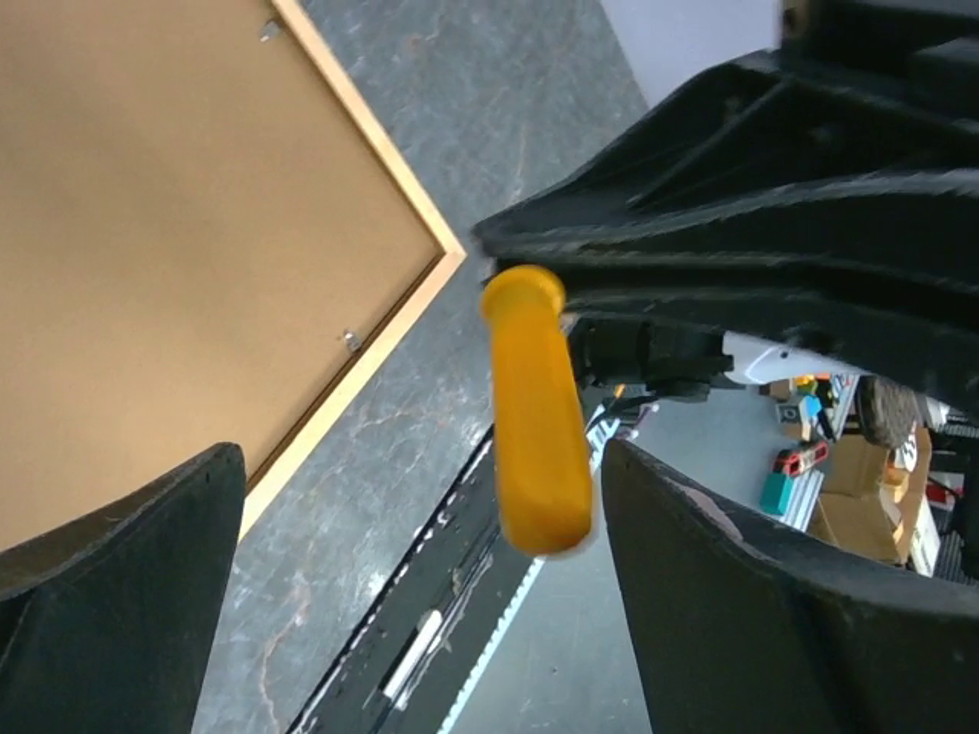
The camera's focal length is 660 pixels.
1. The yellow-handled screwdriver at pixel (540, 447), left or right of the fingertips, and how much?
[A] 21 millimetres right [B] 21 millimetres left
A
